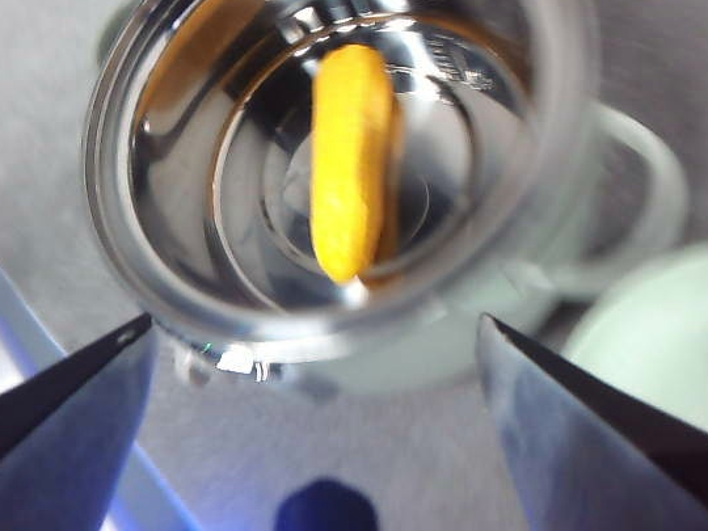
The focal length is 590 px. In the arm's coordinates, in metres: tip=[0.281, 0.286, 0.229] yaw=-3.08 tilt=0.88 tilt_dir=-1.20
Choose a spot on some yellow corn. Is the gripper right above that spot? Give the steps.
Yellow corn: at (349, 177)
Spot straight below the gripper: (450, 432)
Gap right in the image ≈ -0.026 m
Gap up in the image ≈ 0.110 m
Image right, in the arm's axes = (cos(yaw), sin(yaw)) = (cos(-3.08), sin(-3.08)) = (-0.998, -0.062)
Image up, in the arm's axes = (-sin(yaw), cos(yaw)) = (0.062, -0.998)
Move = gap right · image right + gap up · image up = -0.026 · (-0.998, -0.062) + 0.110 · (0.062, -0.998) = (0.033, -0.108) m
Target = tip + move = (0.281, 0.286) + (0.033, -0.108) = (0.314, 0.178) m
Distance to move = √(0.033² + (-0.108)²) = 0.113 m
Lined up (within 0.02 m)? 0.113 ≥ 0.02, so no
